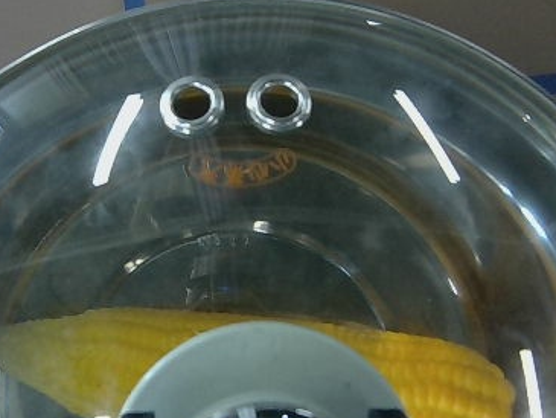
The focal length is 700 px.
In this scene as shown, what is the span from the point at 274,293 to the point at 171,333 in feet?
0.172

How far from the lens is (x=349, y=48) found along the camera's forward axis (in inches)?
8.35

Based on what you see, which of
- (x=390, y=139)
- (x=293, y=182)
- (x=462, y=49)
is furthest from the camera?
(x=293, y=182)

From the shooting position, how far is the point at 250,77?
0.721ft

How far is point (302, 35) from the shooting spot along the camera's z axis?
0.212 m

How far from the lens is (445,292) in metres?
0.260

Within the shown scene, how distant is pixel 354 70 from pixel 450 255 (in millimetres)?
77

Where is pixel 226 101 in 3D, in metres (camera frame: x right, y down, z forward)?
(-0.017, -0.035, 0.225)

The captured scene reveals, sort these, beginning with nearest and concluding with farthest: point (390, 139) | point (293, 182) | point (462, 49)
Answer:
point (462, 49) → point (390, 139) → point (293, 182)

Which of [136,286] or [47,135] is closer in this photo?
[47,135]

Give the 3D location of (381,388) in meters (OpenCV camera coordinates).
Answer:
(0.023, 0.040, 0.161)

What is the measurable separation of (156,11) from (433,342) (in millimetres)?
139

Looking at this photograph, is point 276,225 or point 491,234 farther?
point 276,225

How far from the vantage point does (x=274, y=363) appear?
0.160m

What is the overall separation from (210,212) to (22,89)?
88mm

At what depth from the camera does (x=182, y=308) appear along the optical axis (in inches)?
10.88

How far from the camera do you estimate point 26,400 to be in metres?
0.235

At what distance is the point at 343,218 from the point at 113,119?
0.091 m

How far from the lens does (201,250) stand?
27.1 centimetres

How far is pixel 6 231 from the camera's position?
0.709 feet

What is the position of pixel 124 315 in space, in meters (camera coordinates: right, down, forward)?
(-0.054, 0.037, 0.246)

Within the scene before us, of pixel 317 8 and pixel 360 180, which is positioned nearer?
pixel 317 8

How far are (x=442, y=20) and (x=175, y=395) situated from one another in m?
0.248
